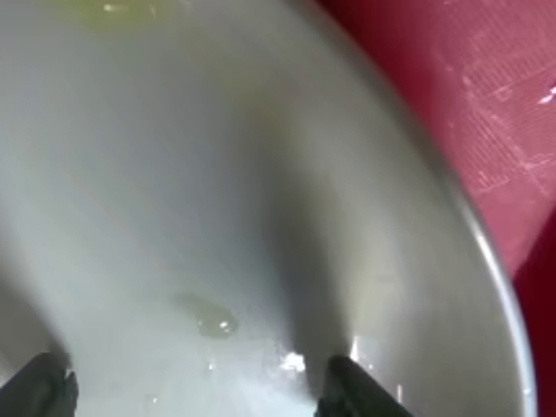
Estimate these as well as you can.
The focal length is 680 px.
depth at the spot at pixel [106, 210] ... 8 cm
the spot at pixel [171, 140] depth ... 7 cm
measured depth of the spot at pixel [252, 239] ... 8 cm
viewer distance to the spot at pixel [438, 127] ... 8 cm
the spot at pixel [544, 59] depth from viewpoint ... 7 cm
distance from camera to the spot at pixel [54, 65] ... 7 cm
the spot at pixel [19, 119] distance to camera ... 7 cm
